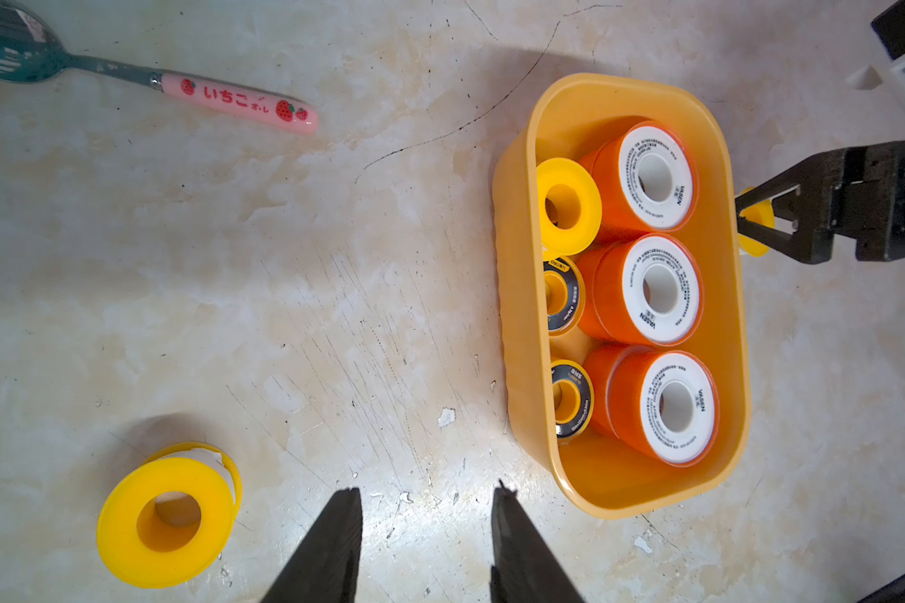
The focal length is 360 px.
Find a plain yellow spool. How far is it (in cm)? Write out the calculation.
Location: (155, 554)
Edges: (135, 470), (210, 564)
Size in pixels = sqrt((210 - 135)^2 + (564 - 470)^2) = 120 px
Actual size ≈ 5.5 cm
Distance = focal length * actual size / size in pixels = 360 * 5.5 / 120 = 16.5 cm
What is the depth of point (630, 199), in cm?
23.2
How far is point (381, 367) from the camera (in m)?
0.228
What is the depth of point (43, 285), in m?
0.179
